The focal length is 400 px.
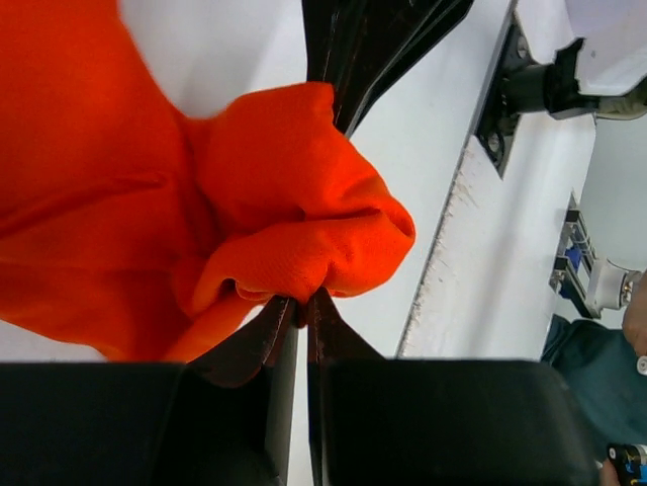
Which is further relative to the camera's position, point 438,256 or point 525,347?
point 525,347

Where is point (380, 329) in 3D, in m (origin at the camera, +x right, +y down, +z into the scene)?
(0.066, 0.087, 0.428)

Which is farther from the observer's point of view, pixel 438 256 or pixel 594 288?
pixel 594 288

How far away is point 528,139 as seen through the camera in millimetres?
665

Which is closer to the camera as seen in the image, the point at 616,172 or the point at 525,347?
the point at 525,347

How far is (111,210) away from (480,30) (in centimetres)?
50.7

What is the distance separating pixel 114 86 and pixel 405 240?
0.530 feet

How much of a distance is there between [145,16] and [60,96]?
78 mm

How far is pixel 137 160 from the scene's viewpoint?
20.9 cm

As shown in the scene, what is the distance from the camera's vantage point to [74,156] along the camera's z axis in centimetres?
18.9

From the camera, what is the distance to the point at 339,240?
13.3cm

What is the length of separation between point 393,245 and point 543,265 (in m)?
0.800

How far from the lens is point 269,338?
0.096 meters

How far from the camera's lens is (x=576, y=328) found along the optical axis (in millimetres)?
1106

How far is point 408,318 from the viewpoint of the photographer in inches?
18.45

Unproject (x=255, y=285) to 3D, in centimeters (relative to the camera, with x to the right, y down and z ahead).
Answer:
(-2.2, 1.2, 13.5)

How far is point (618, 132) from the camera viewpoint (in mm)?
2075

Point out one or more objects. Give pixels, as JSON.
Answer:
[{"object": "orange cloth", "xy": [283, 219]}]
